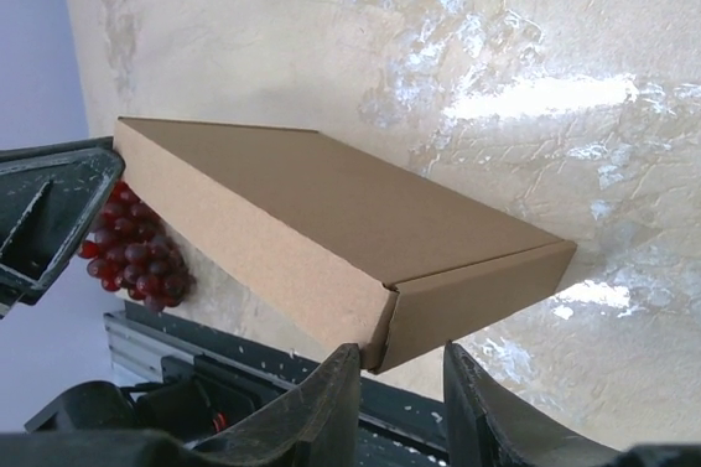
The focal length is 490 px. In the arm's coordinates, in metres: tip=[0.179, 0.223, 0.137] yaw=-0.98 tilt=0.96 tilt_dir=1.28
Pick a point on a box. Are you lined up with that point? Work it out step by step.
Box: pixel (373, 255)
Where the gripper would land, going straight down: (409, 350)
Error right in the image ≈ -0.017 m
Error up in the image ≈ 0.028 m
Image right, in the arm's axes = (cos(yaw), sin(yaw)) = (cos(-0.98), sin(-0.98)) = (0.557, -0.830)
Image up, in the arm's axes = (-sin(yaw), cos(yaw)) = (0.830, 0.557)
Move = error right × image right + error up × image up = -0.017 × (0.557, -0.830) + 0.028 × (0.830, 0.557) = (0.014, 0.030) m
Target = tip + move = (0.179, 0.223) + (0.014, 0.030) = (0.193, 0.253) m
Distance to move = √(0.014² + 0.030²) = 0.033 m
Lined up (within 0.02 m)? 0.033 ≥ 0.02, so no
